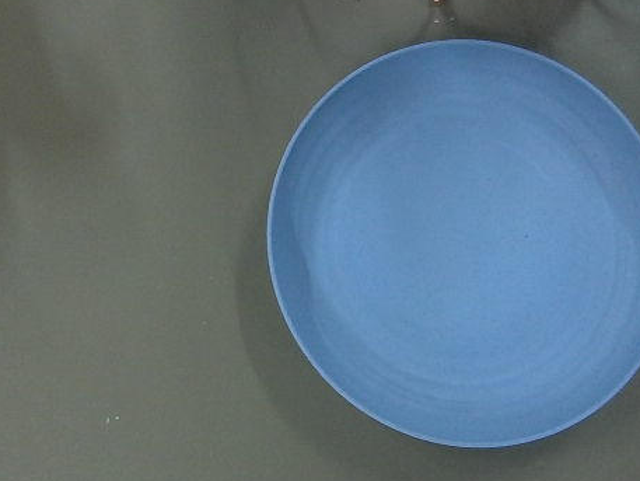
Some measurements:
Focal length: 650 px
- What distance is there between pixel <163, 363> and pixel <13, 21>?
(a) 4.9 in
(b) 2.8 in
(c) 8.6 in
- (c)
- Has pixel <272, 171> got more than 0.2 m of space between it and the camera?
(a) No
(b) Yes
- (b)
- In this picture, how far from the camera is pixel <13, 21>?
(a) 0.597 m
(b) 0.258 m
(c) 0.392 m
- (c)
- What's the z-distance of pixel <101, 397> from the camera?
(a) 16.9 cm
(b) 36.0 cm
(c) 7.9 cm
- (b)
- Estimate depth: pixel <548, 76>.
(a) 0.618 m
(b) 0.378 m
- (b)
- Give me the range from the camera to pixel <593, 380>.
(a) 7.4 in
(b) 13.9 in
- (b)
